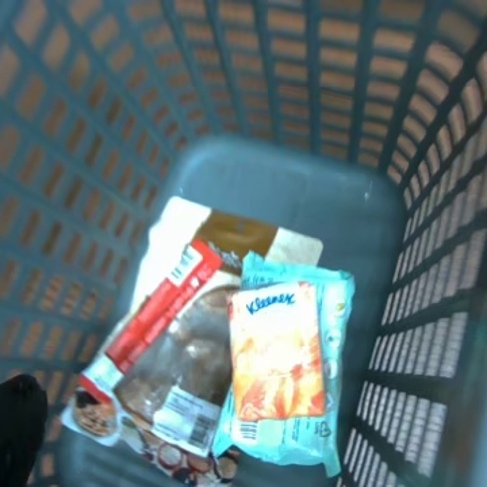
Question: Is the barcode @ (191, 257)'s center x pixel coordinate greater than the packet @ (296, 440)'s?
Answer: No.

Question: If the photo were read like a map with north at the top, which of the barcode or the packet @ (296, 440) would be further north?
Answer: The barcode.

Question: A point further along the ray from the packet @ (296, 440) past the barcode lies on which side of the barcode, left or right?
Answer: Left.

Question: If the two were slid sideways, each keeping its distance from the camera, until they overlapped in the picture, which of the barcode or the packet @ (296, 440) would be on top?
Answer: The packet.

Question: In a depth map coloured red for near and blue for far, would the packet @ (296, 440) be redder than the barcode?
Answer: Yes.

